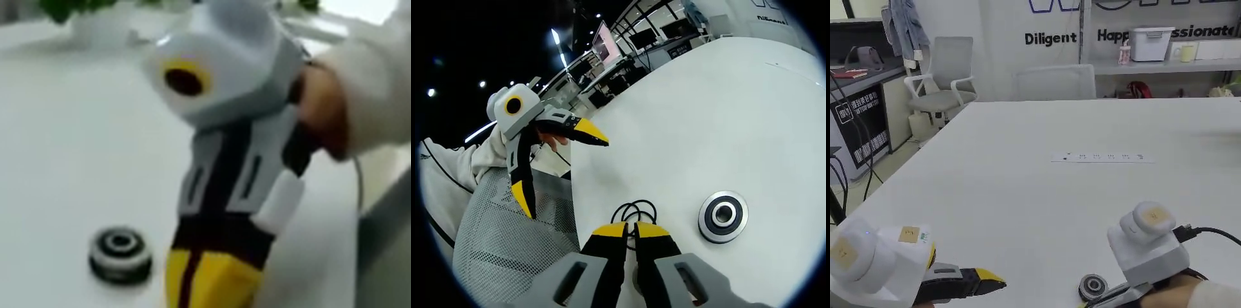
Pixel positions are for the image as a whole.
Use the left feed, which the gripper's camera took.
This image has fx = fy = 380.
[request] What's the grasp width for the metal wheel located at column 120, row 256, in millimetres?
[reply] It measures about 40 millimetres.
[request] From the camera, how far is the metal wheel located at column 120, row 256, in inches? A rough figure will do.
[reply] Around 9 inches.
